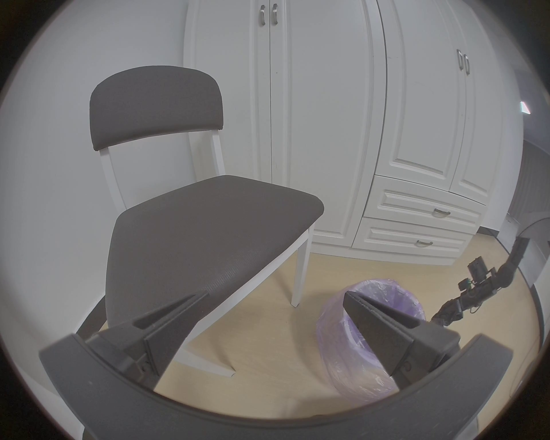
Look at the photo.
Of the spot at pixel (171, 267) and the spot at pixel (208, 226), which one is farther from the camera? spot at pixel (208, 226)
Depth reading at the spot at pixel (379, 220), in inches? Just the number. 22.3
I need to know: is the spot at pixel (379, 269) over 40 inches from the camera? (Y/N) N
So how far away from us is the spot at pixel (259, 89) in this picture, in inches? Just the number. 16.6
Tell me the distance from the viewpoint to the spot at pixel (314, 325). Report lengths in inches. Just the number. 17.8
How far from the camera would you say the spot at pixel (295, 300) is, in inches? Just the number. 19.2
